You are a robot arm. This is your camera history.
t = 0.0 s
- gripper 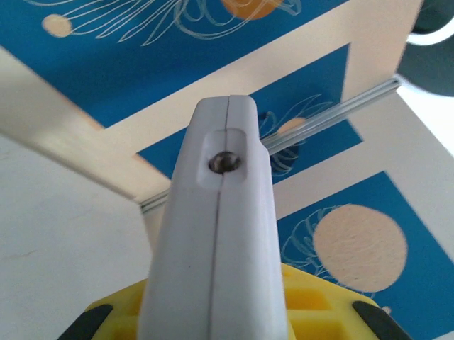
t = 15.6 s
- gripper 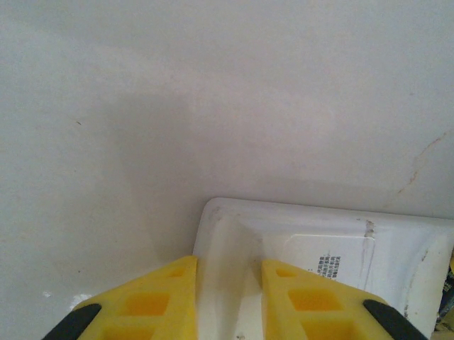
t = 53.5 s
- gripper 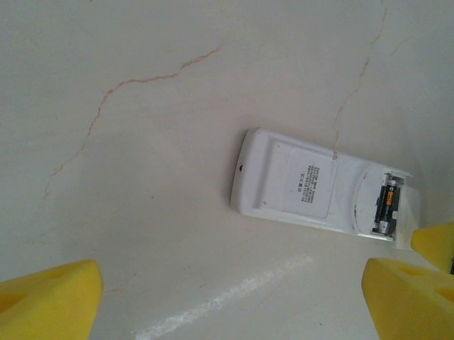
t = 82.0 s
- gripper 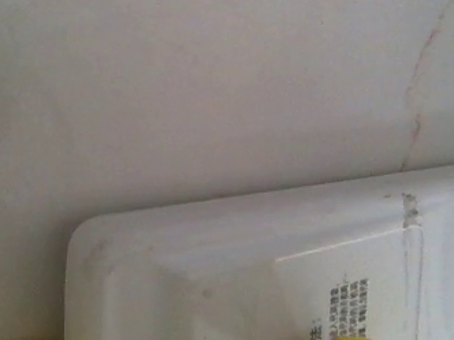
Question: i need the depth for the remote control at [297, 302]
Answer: about 8.7 centimetres

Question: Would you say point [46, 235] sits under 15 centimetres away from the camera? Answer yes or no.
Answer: yes

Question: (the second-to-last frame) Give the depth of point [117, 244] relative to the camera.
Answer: about 15.6 centimetres

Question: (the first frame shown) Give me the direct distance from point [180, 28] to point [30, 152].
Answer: about 38.5 centimetres

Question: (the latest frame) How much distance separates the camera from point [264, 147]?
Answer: about 10.2 centimetres

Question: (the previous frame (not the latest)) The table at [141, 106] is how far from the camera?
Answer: about 15.7 centimetres

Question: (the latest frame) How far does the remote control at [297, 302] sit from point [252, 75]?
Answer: about 4.0 centimetres

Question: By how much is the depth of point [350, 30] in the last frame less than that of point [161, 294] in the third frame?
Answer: 5.8 centimetres

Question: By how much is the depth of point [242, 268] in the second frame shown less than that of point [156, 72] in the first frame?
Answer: 46.7 centimetres

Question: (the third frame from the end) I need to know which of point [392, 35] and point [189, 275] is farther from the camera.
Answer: point [392, 35]

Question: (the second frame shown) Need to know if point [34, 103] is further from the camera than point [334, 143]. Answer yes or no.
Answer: no

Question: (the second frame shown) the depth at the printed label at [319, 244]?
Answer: about 10.0 centimetres

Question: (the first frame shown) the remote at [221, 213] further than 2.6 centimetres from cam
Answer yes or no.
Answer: yes

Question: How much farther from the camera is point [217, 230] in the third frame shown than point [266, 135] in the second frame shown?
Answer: 7.2 centimetres

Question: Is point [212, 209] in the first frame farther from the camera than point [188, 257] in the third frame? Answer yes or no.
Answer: no

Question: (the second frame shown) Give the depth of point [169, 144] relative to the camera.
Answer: about 9.5 centimetres

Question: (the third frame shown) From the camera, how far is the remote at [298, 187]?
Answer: about 17.7 centimetres

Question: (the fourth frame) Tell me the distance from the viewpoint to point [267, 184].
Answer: about 10.3 centimetres

